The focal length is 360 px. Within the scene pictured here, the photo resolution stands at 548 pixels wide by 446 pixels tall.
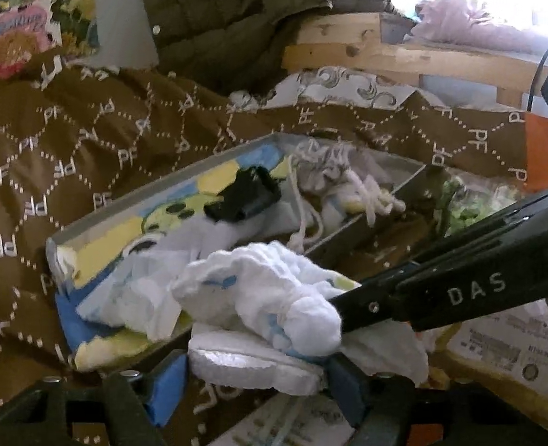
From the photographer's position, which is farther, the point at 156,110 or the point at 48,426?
the point at 156,110

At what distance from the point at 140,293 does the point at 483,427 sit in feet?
0.72

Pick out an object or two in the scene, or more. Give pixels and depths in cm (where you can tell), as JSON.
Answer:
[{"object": "olive quilted jacket", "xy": [231, 1], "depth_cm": 71.8}, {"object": "crumpled white cloth", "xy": [255, 292]}, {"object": "shallow grey box", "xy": [159, 182], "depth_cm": 43.4}]

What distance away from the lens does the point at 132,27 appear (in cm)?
96.3

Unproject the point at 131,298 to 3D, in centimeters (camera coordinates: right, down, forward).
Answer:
(-9.9, 5.0, 22.9)

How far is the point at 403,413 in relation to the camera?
2.81 inches

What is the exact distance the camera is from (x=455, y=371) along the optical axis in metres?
0.17

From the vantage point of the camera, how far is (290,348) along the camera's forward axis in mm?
127

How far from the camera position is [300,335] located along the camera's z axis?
0.407ft

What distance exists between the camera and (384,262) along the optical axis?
27.5 centimetres

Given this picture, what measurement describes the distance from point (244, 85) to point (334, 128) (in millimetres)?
326

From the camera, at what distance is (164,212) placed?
0.42m

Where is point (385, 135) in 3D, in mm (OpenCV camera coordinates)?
(155, -124, 473)

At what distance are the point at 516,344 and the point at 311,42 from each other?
0.73 meters

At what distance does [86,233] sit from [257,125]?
0.31 metres

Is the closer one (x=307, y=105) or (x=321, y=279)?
(x=321, y=279)

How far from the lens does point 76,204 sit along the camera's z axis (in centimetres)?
41.1

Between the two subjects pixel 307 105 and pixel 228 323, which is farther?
pixel 307 105
